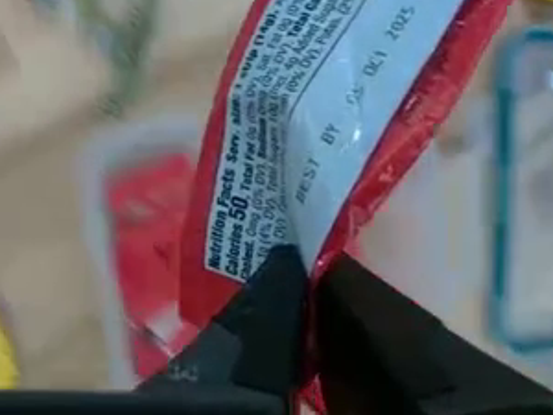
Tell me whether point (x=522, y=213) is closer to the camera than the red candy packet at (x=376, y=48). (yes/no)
no
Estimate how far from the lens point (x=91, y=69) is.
31.4 cm
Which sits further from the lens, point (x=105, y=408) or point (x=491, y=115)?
point (x=491, y=115)
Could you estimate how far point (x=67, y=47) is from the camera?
30.7 cm
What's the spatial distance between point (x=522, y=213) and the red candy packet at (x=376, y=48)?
38.6 cm
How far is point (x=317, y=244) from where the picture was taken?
9.8 cm
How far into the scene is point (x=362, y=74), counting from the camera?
10.0 cm
